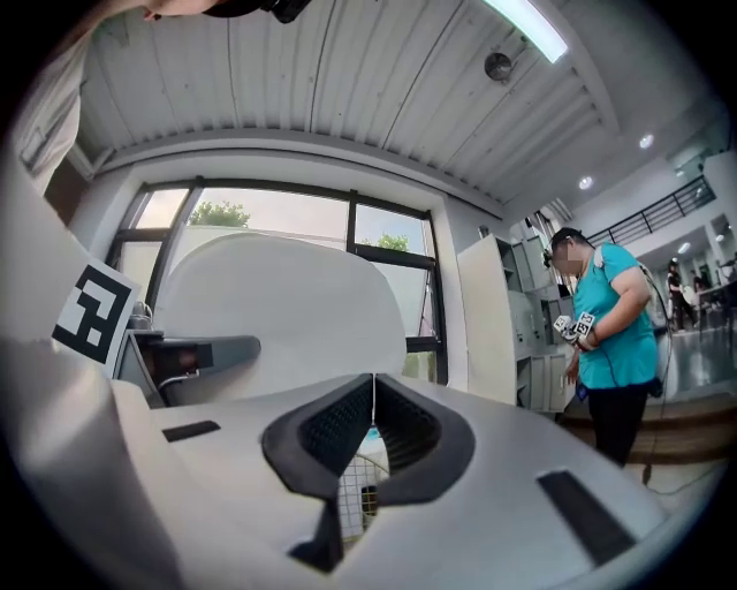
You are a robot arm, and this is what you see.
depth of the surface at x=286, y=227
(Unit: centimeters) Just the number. 137.5
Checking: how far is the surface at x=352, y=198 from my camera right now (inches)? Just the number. 63.3
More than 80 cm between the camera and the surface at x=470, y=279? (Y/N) Y.
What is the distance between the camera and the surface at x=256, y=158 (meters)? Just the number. 1.131
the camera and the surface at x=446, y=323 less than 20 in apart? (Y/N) N.
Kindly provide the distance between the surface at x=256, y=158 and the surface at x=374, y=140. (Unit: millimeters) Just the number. 1089
